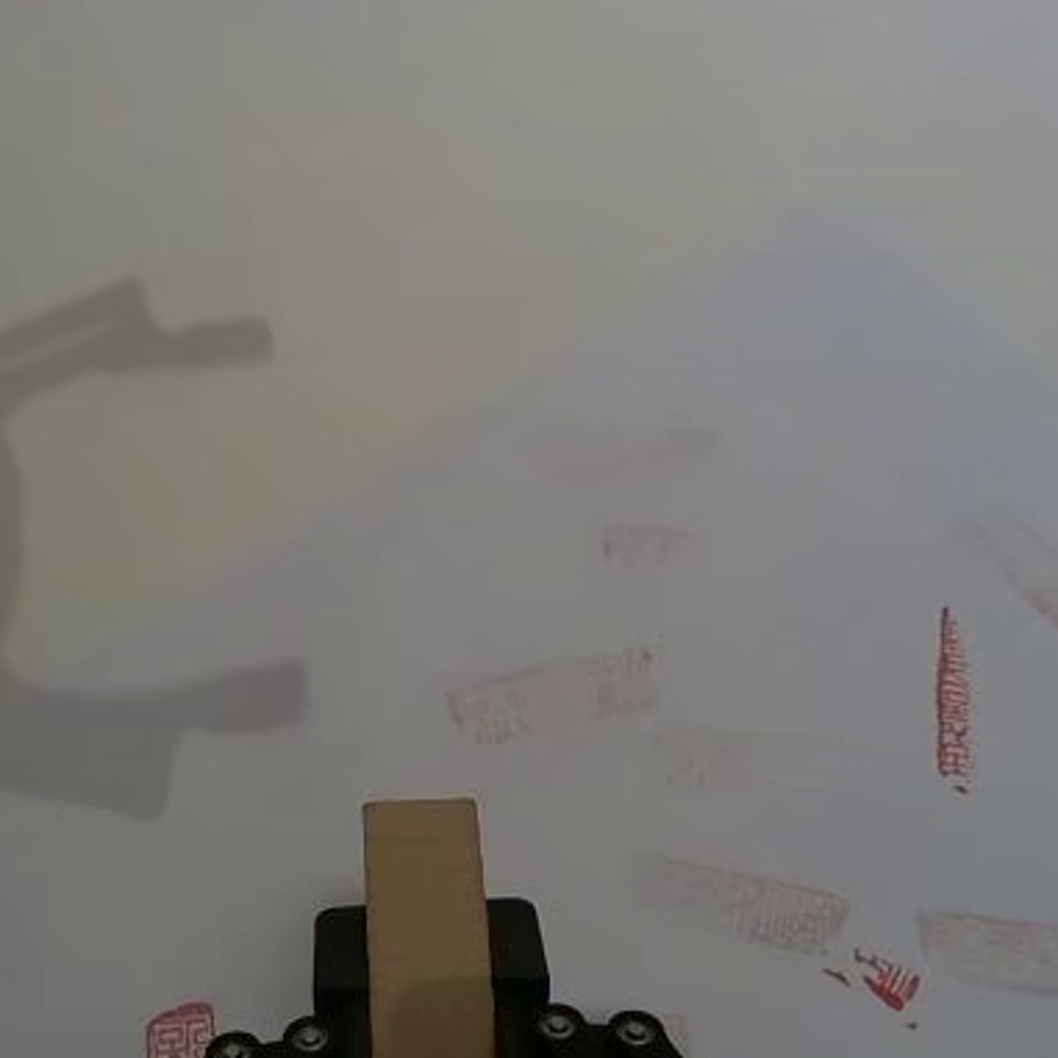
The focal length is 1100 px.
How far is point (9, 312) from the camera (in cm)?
26.0
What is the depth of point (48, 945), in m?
0.21
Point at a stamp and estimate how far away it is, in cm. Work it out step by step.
Location: (976, 948)
Endpoints: (1029, 993), (1038, 924)
Size in pixels = √((1038 - 1029)² + (993 - 924)²) = 70 px
Physical size ≈ 1.2 cm
Distance = focal length · physical size / size in pixels = 1100 · 1.2 / 70 = 18.9 cm
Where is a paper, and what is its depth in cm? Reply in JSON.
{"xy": [853, 712], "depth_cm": 21.2}
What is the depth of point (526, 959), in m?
0.16
